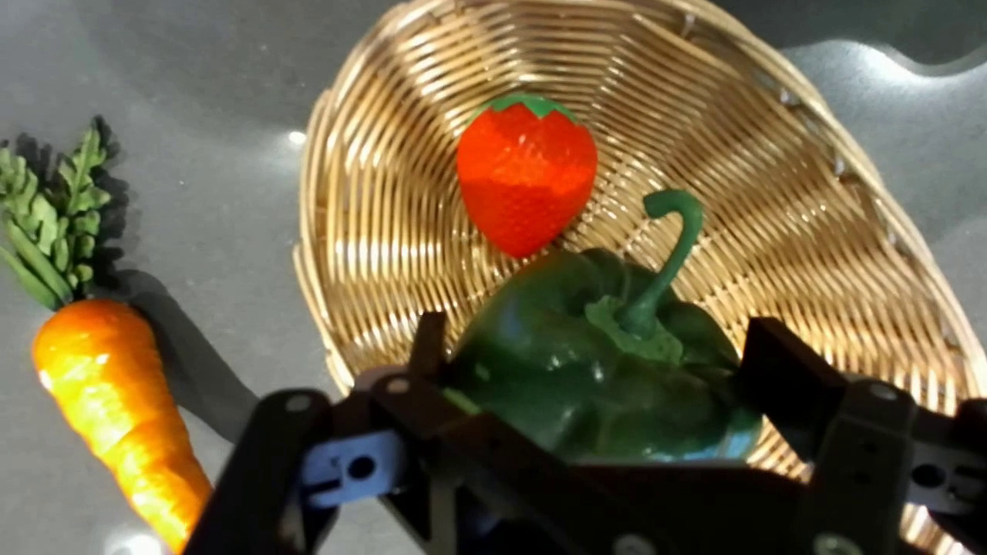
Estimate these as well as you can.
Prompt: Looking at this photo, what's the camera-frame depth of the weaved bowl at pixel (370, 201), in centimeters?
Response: Measured from the camera, the weaved bowl at pixel (370, 201) is 18.7 cm away.

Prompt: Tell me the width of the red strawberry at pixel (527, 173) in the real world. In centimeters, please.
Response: From the image, the width of the red strawberry at pixel (527, 173) is estimated at 4.4 cm.

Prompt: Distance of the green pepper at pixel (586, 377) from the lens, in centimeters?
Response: Measured from the camera, the green pepper at pixel (586, 377) is 13.5 cm away.

